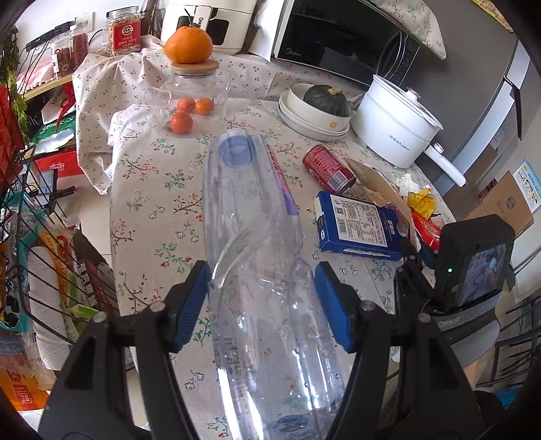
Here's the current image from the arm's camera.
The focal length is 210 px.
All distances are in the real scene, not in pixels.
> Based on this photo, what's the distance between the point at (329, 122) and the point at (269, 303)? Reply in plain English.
Estimated: 383 mm.
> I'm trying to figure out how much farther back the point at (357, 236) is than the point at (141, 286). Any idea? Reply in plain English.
It's 78 mm farther away.
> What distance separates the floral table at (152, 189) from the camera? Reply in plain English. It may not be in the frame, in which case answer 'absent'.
258 mm.
